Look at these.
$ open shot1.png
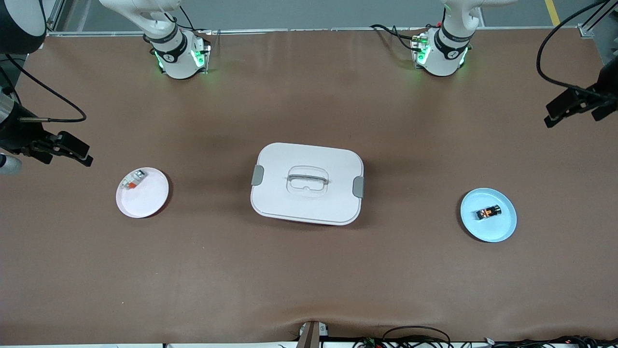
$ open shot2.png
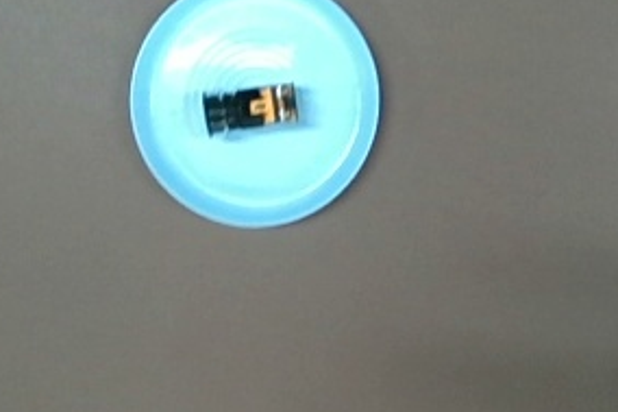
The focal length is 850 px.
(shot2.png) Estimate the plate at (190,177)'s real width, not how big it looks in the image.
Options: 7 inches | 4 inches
7 inches

